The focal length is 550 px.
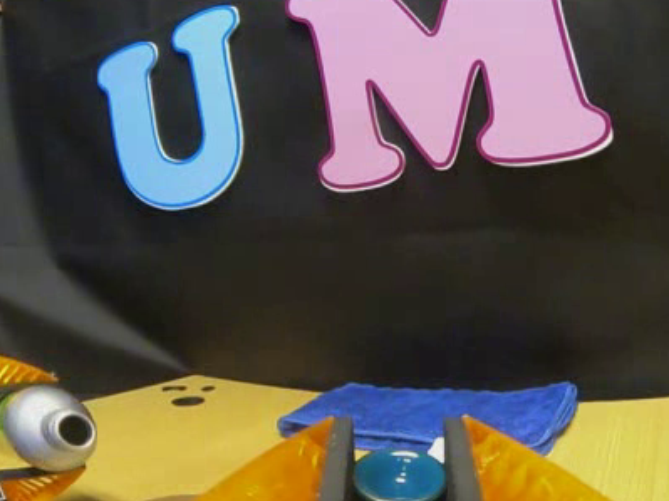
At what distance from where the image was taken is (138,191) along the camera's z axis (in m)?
0.882

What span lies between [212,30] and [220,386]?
0.666 metres

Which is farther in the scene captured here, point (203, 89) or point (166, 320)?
point (166, 320)

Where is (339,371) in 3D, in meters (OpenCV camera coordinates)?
(0.005, 0.204, 0.780)

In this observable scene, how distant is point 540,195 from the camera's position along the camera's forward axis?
55.7cm

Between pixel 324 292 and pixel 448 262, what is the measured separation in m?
0.191

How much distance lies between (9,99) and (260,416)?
1070mm

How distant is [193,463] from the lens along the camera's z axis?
0.574m

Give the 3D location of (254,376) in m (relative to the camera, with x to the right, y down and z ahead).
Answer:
(-0.137, 0.240, 0.874)

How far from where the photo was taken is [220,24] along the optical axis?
2.472ft

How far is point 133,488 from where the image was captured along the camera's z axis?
1.631 feet

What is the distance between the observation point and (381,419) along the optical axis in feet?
2.044

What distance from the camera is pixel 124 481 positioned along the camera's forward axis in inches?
20.33

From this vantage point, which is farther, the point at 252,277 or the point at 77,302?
the point at 77,302

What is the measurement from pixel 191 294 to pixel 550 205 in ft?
1.910

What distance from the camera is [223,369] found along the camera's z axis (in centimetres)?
90.4

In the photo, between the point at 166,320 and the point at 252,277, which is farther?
the point at 166,320

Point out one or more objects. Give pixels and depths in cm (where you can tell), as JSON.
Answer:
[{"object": "bottle", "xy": [46, 428]}, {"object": "blue teacup lid", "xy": [399, 476], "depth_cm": 11.1}, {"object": "cloth", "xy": [426, 409], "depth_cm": 63.3}]
